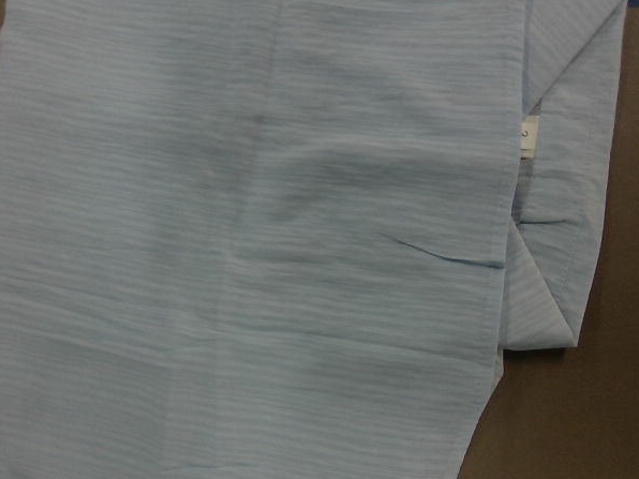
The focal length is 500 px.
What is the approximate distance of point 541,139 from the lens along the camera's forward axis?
281mm

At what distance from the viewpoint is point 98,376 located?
29.9 cm

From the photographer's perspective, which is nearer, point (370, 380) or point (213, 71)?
point (370, 380)

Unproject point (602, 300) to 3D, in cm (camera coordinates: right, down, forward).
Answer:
(15.4, 3.3, 26.9)

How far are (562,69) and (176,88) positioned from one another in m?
0.230

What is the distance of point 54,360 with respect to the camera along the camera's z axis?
305mm

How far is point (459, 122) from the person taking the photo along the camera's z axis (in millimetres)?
288

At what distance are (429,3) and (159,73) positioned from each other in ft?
0.565

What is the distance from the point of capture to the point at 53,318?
0.307 meters

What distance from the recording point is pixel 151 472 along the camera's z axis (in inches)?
11.35

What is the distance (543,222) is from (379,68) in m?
0.130

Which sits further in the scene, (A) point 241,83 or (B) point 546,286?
(A) point 241,83

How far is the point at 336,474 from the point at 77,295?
7.41 inches

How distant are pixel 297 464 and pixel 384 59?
0.241m

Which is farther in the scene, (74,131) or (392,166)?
(74,131)

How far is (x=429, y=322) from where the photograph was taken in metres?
0.275

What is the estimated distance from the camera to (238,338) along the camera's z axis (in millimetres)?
290

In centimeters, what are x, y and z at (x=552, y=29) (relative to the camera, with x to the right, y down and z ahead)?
(13.5, -12.1, 28.5)

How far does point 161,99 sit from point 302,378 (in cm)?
19.2

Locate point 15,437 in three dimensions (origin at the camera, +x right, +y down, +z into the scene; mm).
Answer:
(-187, 122, 305)

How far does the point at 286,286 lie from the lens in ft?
0.947
